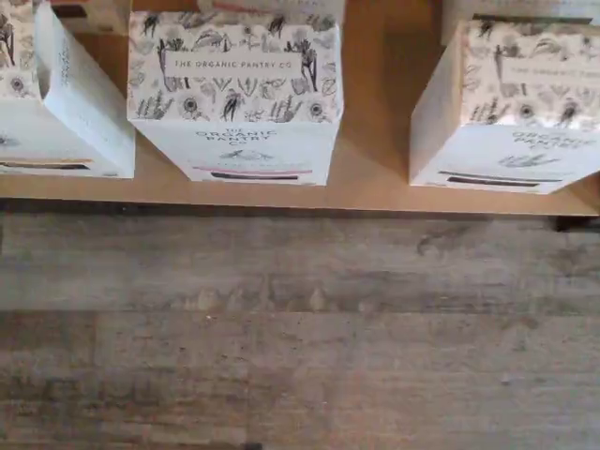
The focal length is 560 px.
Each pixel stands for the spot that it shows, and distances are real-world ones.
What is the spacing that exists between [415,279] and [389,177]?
0.385 feet

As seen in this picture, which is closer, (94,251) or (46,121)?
(46,121)

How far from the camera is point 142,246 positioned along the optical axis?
0.56m

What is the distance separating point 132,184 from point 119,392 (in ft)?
0.66

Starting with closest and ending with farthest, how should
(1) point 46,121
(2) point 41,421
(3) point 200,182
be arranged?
(1) point 46,121
(3) point 200,182
(2) point 41,421

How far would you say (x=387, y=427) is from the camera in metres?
0.54

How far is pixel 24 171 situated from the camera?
1.567 feet

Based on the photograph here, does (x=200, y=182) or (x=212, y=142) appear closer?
(x=212, y=142)

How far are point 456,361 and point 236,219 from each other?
0.839 ft

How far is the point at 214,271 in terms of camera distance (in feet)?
1.83

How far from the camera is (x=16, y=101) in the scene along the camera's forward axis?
322 mm

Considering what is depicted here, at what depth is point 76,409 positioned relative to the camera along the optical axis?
0.54 m

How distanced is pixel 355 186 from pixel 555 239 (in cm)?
22.1

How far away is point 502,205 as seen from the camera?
0.50 meters

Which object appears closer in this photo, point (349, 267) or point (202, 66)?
point (202, 66)

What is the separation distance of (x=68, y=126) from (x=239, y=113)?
120mm

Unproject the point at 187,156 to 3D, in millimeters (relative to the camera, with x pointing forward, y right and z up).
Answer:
(399, -85, 56)

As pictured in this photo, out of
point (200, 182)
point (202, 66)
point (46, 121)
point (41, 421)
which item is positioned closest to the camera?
point (202, 66)

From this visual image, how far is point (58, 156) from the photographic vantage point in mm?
424

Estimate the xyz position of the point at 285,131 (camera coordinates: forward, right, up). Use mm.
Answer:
(334, -13, 61)

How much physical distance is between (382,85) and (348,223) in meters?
0.14

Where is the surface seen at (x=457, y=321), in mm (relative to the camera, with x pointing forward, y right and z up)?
(555, 147, -84)

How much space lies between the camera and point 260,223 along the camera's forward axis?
0.57m
